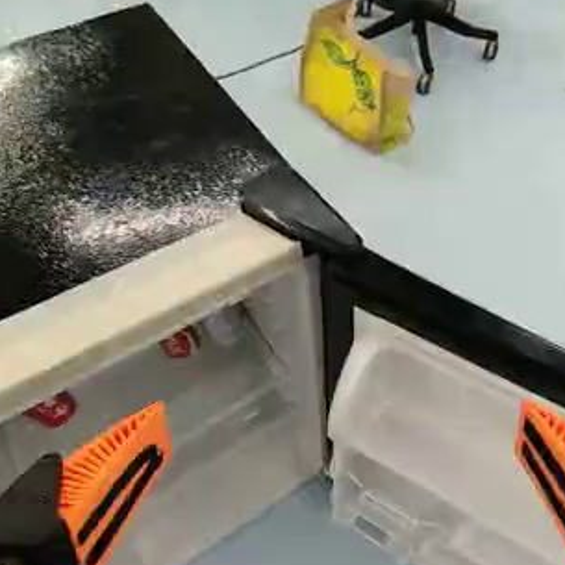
Prompt: Looking at this picture, how long is the yellow bag at (x=360, y=87)? (in feet) Digits only.
Response: 1.6

Prompt: Camera-to-yellow bag at (x=360, y=87) range? (in feet) Digits only.
Response: 4.8

